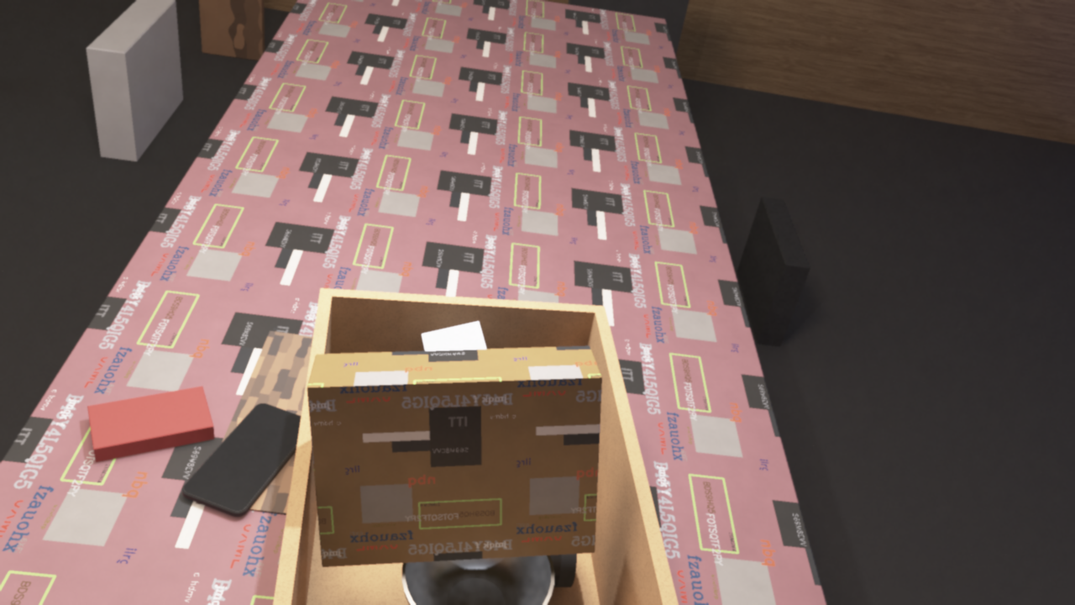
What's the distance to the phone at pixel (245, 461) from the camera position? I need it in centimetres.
99.1

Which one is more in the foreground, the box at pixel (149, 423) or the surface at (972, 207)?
box at pixel (149, 423)

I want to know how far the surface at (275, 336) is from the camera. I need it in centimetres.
117.0

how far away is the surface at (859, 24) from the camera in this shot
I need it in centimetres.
432.0

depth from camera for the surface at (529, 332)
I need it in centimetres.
102.5

